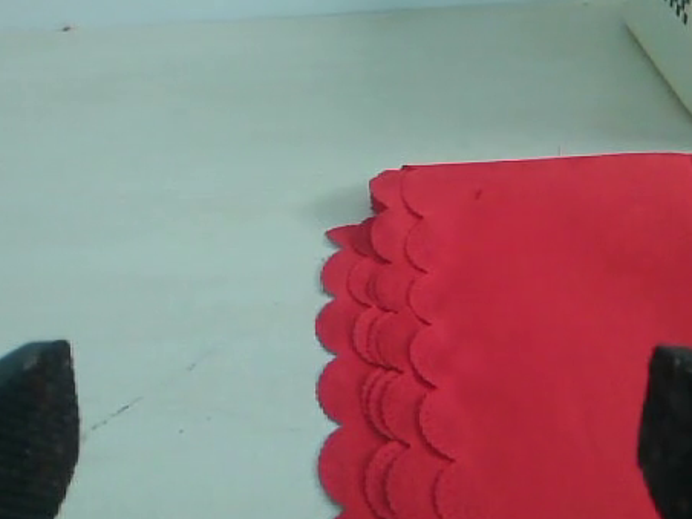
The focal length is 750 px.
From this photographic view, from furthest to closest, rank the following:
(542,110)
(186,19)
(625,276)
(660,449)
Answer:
(186,19) → (542,110) → (625,276) → (660,449)

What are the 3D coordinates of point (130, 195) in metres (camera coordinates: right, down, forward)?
(-0.131, -0.039, 0.459)

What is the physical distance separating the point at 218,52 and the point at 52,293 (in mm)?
280

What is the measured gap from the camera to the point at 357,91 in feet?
1.77

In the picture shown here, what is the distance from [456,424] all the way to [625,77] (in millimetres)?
326

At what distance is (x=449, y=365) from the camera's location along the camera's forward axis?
338 millimetres

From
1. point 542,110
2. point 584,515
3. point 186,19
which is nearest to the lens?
point 584,515

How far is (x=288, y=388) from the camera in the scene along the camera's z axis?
338 mm

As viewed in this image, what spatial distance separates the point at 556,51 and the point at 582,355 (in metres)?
0.31

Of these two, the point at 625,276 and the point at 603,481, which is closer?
the point at 603,481

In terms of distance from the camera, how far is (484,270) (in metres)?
0.38

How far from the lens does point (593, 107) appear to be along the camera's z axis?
1.633ft

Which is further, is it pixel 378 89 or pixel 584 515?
pixel 378 89

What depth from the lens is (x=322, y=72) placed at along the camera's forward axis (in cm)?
56.4

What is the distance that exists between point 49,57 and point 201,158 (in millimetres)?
221

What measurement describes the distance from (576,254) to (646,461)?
27.3cm

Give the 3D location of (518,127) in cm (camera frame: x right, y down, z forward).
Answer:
(11.2, -8.6, 48.5)

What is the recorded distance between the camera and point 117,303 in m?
0.39

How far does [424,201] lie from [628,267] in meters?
0.11

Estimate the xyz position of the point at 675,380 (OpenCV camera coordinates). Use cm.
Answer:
(4.7, 1.7, 10.9)

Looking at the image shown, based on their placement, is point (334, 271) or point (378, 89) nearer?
point (334, 271)

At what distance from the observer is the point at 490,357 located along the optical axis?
1.112ft

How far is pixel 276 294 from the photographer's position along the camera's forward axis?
38.3 cm
